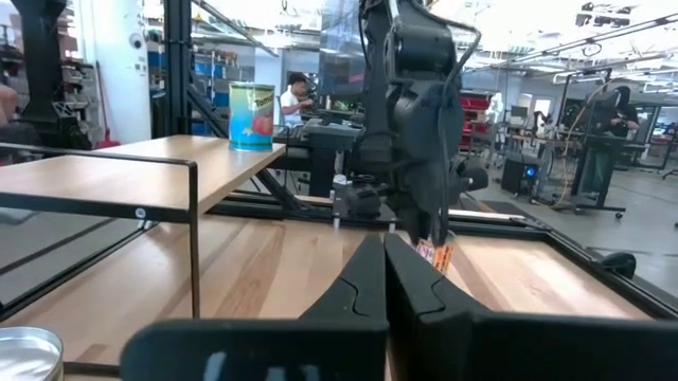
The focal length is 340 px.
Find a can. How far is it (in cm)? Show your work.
Pixel: (250, 95)
Edge pixels: (230, 116), (272, 116)
Size in the image = 272 - 230 = 42 px
Real size ≈ 6.1 cm
Distance = focal length * real size / size in the image = 340 * 6.1 / 42 = 49.4 cm
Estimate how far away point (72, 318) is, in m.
0.341
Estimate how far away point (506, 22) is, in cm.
429.5
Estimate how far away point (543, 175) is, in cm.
432.0
